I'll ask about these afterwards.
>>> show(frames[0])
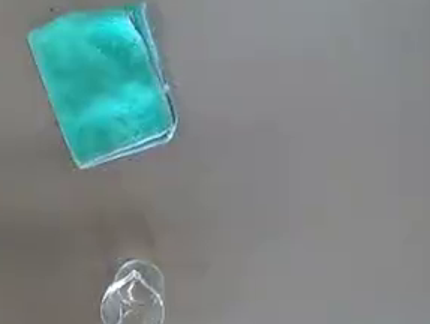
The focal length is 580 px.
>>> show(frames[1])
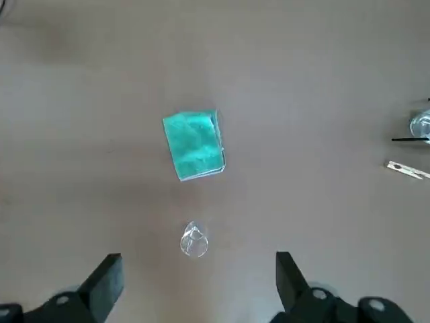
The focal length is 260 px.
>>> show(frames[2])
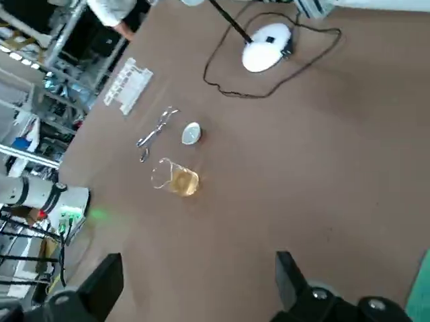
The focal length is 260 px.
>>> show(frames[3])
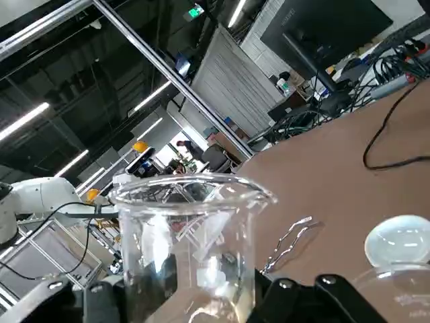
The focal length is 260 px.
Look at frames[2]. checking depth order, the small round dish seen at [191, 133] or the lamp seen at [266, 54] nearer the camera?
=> Going with the lamp.
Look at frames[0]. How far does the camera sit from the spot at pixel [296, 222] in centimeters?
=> That's 61.2cm.
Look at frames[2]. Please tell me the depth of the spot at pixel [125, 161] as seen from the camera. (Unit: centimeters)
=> I'd estimate 100.4cm.
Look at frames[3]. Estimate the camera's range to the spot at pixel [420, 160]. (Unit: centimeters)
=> Around 36.2cm.
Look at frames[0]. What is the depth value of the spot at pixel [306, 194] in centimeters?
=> It's about 60.8cm away.
